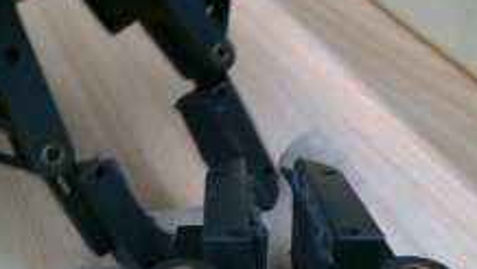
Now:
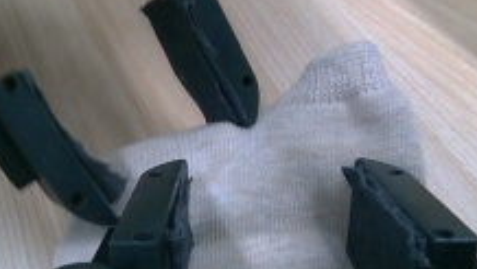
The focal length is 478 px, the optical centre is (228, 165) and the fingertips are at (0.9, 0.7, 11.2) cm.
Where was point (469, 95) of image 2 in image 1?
[417, 173]
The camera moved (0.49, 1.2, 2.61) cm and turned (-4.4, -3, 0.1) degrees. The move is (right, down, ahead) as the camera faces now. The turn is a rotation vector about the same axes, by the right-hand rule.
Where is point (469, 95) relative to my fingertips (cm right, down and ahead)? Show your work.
Match in image 1: (417, 173)
Lens distortion: small
Corrected for the turn = (417, 173) rotated by (4.4, 3, -0.1) degrees = (447, 136)
Disparity in y = 136 - 95 = 41 px
Pixels from centre = 136 - 165 = -29 px
Depth = (focal length · move down - pixels from centre · move ahead) / disparity = (478 · 1.2 - (-29) · 2.61) / 41 = (573.6 - (-75.69)) / 41 = 649.29 / 41 = 15.8 cm
Right of the camera = (x - centre x) · depth / focal length = (469 - 228) · 15.8 / 478 = 8.0 cm
Down from the camera = (y - centre y) · depth / focal length = (95 - 165) · 15.8 / 478 = -2.3 cm
Offset = (right, down, depth) - fingertips = (8.0, -2.3, 15.8) - (0.9, 0.7, 11.2) = (7.1, -3.0, 4.6) cm
Between the fingers? no
